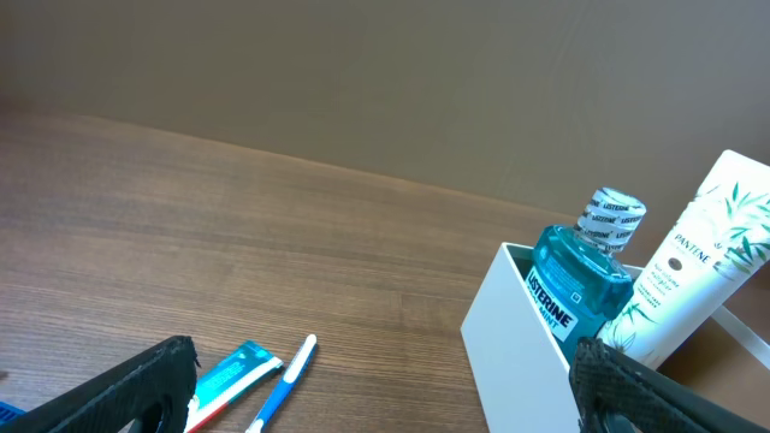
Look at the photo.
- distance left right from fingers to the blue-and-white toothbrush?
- 6.0 cm to the left
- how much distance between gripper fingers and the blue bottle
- Around 20.3 cm
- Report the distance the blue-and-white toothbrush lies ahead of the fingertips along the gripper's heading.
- Around 13.4 cm
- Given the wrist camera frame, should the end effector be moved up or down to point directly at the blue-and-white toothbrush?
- Down
